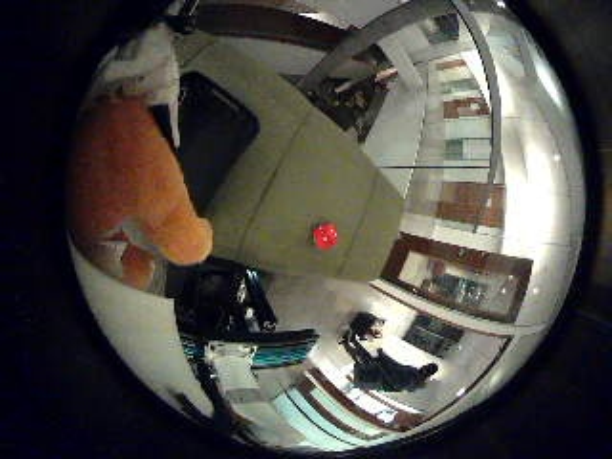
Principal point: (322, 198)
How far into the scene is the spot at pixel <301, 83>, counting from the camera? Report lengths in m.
4.263 m or so.
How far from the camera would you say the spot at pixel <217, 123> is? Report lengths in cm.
About 37.3 cm from the camera.
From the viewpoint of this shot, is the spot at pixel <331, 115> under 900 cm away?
yes
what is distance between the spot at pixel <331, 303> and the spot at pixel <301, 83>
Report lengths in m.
Around 6.075 m, point to point.
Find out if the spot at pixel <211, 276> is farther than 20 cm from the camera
yes
